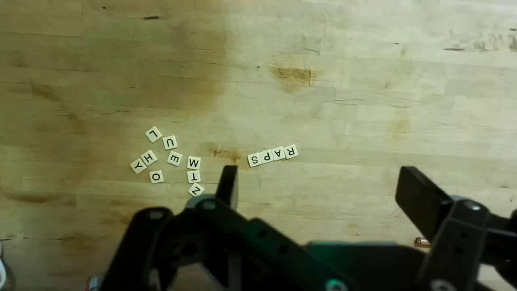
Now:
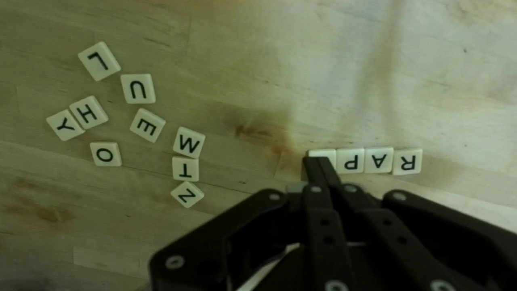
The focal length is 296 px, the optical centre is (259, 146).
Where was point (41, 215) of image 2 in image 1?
[122, 220]
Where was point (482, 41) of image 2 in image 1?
[298, 98]
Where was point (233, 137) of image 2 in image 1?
[213, 156]
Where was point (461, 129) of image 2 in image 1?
[307, 132]
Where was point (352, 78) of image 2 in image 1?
[255, 120]
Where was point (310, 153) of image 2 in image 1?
[248, 156]
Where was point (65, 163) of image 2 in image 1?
[136, 186]
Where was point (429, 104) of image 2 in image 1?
[289, 124]
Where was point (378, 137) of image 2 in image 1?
[274, 143]
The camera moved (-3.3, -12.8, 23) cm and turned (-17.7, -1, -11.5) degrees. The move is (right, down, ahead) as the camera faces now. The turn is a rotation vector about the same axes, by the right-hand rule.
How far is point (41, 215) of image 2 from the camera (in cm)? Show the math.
Same point in image 1: (122, 220)
Lens distortion: small
Without the rotation = (122, 220) rotated by (17.7, 1, 11.5) degrees = (127, 100)
Shift in y = 100 - 215 = -115 px
Pixels from centre = 100 - 146 = -46 px
Depth = (focal length × move down - pixels from centre × move ahead) / shift = (296 × (-12.8) - (-46) × 23) / (-115) = (-3788.8 - (-1058)) / (-115) = -2730.8 / (-115) = 23.7 cm
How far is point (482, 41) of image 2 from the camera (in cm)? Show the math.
Same point in image 1: (298, 98)
Lens distortion: small
Without the rotation = (298, 98) rotated by (17.7, 1, 11.5) degrees = (327, 7)
Shift in x = 327 - 482 = -155 px
Pixels from centre = 327 - 259 = 68 px
Depth = (focal length × move right - pixels from centre × move ahead) / shift = (296 × (-3.3) - 68 × 23) / (-155) = (-976.8 - 1564) / (-155) = -2540.8 / (-155) = 16.4 cm
